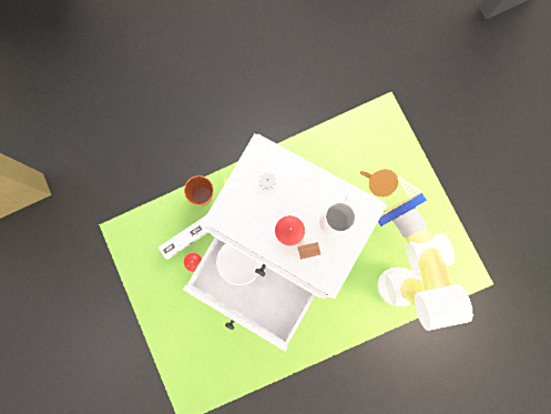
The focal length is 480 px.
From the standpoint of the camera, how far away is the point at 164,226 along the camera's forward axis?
1.544 meters

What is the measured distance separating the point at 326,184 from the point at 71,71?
201.3cm

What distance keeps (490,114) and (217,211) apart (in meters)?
1.973

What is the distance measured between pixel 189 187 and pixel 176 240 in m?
0.173

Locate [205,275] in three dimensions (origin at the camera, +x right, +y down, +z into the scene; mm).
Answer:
(-199, 195, 1353)

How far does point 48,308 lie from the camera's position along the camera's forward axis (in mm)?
2390

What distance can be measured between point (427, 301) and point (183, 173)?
1.642 meters

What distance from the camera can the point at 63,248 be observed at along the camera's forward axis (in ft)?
7.994

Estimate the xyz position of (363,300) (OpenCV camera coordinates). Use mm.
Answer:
(268, 290, 1533)

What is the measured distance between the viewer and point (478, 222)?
2.528 metres

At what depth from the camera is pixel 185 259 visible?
148.4cm

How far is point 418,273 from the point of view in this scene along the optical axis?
4.626 feet

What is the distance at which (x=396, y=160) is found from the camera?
160.0 centimetres

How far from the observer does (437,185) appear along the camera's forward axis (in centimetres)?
159.2

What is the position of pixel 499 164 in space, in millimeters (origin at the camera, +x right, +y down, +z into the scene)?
(1118, -211, 2574)

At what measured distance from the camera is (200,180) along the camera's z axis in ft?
4.916

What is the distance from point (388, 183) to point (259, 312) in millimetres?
504
